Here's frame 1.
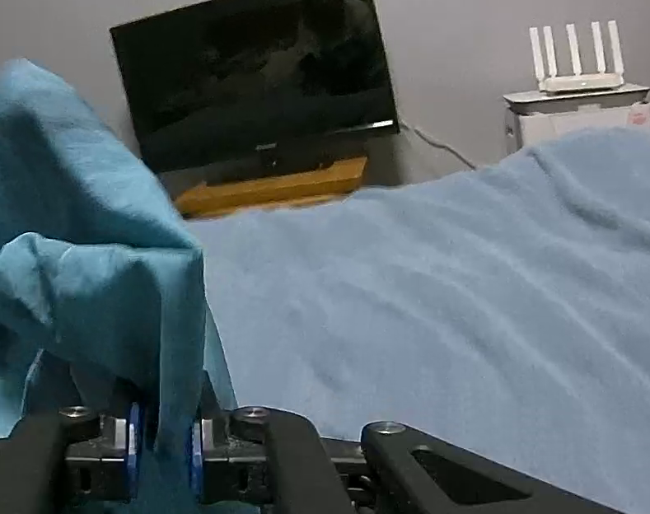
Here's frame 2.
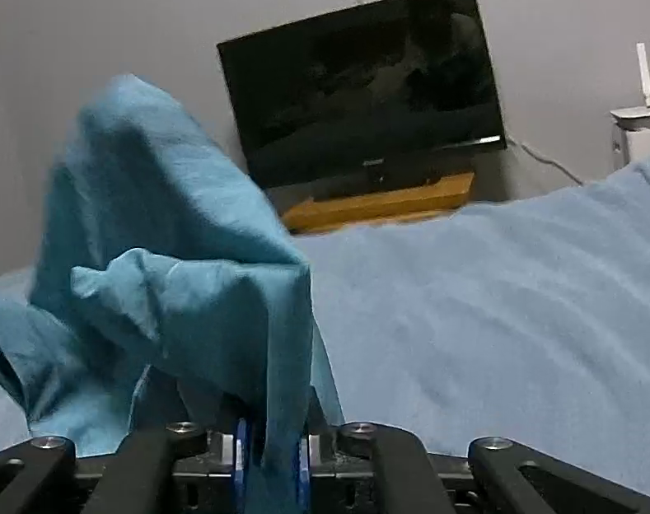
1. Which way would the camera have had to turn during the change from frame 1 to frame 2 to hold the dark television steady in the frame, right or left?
Right
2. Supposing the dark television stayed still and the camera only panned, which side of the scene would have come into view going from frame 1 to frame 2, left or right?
Left
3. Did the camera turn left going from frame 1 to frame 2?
Yes
